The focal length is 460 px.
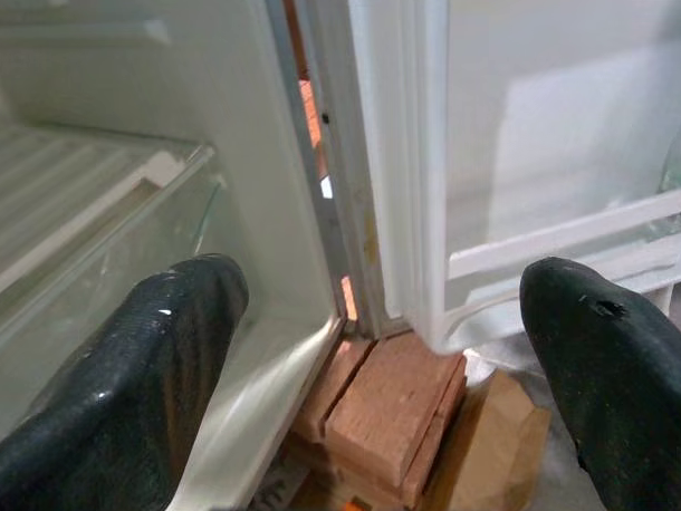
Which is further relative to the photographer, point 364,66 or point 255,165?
point 255,165

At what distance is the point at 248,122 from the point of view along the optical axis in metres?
0.377

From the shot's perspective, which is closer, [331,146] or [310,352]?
[331,146]

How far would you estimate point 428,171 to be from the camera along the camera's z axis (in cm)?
29.8

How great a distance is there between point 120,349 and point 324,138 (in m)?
0.324

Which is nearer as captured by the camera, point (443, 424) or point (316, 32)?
point (316, 32)

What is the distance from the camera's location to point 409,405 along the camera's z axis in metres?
0.520

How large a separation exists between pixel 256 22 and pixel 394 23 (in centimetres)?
11.2

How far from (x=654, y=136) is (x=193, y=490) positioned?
1.819 feet

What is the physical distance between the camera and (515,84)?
36.7 centimetres

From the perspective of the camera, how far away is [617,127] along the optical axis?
0.417 m

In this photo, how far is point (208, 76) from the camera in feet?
1.170

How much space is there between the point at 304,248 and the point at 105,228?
0.634 feet

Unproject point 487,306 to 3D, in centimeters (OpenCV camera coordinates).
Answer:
(14.1, 4.9, 42.9)

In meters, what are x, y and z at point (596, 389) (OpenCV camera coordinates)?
(0.042, 0.022, 0.073)

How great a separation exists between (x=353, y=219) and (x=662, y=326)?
0.355 m

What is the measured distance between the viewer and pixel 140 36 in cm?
35.1

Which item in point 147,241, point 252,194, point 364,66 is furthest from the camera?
point 252,194

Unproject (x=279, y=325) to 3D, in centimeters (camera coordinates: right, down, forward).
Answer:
(-7.3, 8.5, 54.7)

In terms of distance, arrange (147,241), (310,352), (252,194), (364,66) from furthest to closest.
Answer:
(310,352) → (252,194) → (147,241) → (364,66)

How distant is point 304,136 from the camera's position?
37.3 cm

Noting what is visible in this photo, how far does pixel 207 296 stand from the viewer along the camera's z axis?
0.266 feet

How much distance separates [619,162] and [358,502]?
0.523m
